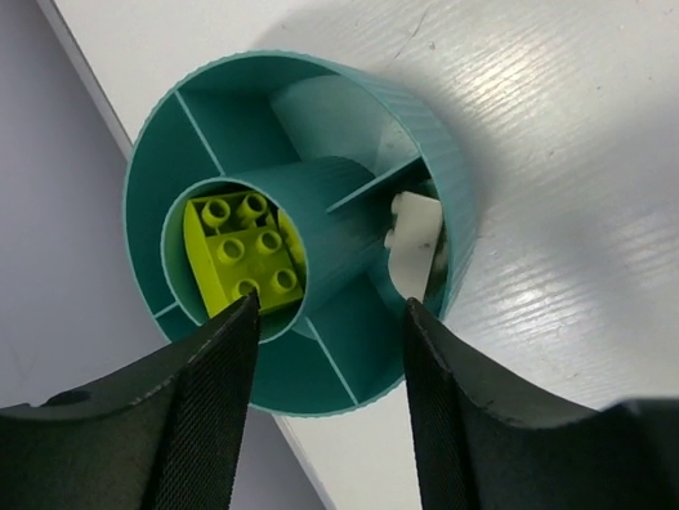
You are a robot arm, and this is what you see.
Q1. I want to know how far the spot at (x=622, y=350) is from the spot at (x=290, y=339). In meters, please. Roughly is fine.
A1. 0.17 m.

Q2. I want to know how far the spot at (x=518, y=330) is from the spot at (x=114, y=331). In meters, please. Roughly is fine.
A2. 0.24 m.

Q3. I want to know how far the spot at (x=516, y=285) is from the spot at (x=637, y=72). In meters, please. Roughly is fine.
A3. 0.11 m.

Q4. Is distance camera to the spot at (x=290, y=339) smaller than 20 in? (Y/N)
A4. Y.

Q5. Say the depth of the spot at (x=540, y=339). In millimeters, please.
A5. 265 mm.

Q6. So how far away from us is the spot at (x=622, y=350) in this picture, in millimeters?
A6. 250 mm.

